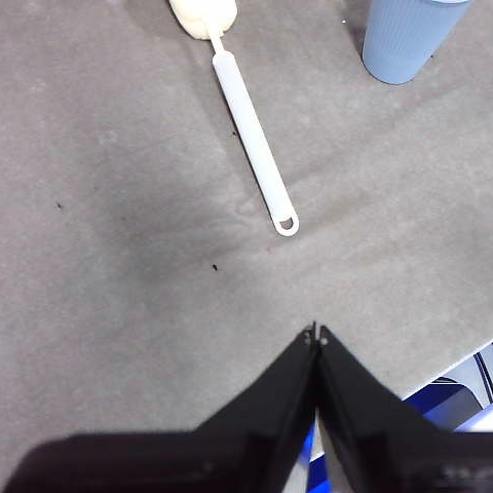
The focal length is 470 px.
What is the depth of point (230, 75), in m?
0.389
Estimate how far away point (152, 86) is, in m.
0.400
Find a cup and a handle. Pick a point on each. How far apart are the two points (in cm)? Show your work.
Cup: pixel (405, 31), depth ~ 37.3 cm
Handle: pixel (281, 211), depth ~ 36.9 cm
Gap across the image ~ 17.4 cm
Depth gap = 37.3 - 36.9 = 0.4 cm
Distance = sqrt(gap across the image**2 + depth gap**2) = sqrt(17.4**2 + 0.4**2) = 17.4 cm
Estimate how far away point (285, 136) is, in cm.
39.9
